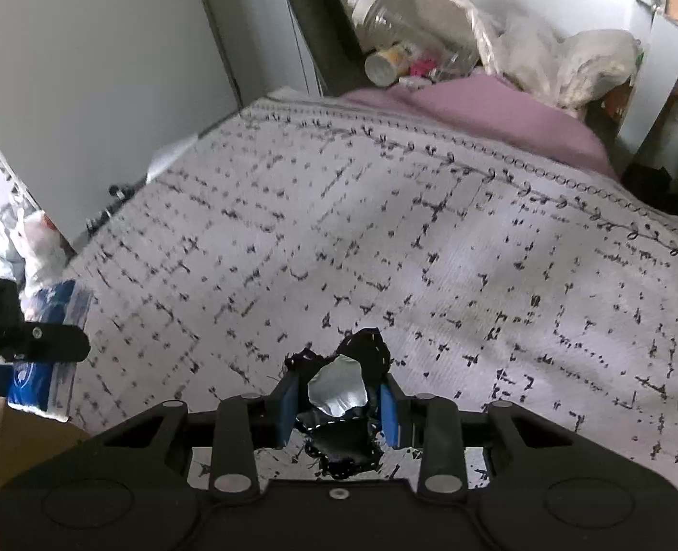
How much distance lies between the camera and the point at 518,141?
0.343 m

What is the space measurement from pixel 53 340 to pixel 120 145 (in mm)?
1310

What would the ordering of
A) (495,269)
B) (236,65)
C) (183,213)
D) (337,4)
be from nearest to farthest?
(495,269), (183,213), (337,4), (236,65)

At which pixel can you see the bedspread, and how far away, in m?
(425, 246), 0.265 m

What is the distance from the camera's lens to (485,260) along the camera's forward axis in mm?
249

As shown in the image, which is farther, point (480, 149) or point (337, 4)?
point (337, 4)

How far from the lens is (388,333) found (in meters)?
0.227

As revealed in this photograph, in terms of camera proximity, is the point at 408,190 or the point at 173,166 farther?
the point at 173,166

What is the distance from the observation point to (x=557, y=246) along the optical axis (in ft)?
0.783

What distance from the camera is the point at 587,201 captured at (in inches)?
10.04

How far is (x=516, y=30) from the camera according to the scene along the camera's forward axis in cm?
42.1

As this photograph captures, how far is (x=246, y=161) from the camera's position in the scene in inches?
14.88

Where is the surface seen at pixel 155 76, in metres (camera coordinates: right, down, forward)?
(-0.685, -0.759, 1.073)

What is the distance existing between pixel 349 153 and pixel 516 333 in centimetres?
23.2

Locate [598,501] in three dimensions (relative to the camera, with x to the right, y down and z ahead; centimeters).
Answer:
(4.5, 3.8, 4.0)

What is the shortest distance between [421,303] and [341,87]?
1.445ft

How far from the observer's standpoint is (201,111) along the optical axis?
51.59 inches

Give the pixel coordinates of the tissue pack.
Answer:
[31, 386]

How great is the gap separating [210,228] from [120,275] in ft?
0.361
